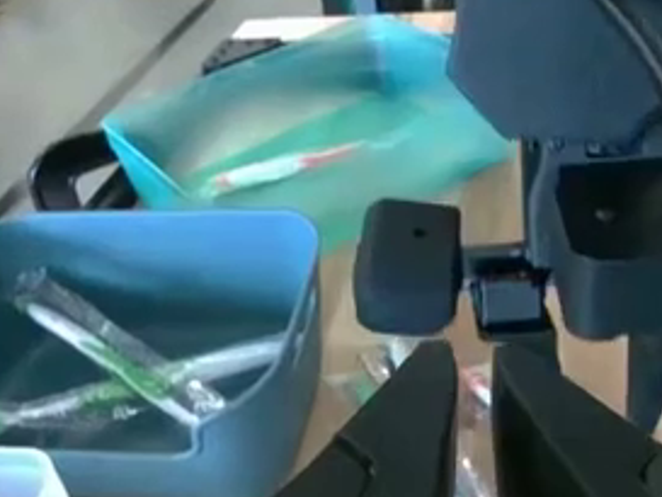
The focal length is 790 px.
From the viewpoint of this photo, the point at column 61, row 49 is 3.562 meters away.
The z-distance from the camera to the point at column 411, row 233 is 0.306 meters.
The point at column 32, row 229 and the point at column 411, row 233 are 0.245 meters apart.
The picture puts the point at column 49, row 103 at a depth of 3.100 meters.
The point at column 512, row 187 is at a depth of 0.546 meters.
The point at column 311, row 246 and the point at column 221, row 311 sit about 0.084 meters from each other.
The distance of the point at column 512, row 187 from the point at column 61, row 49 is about 3.388 meters.
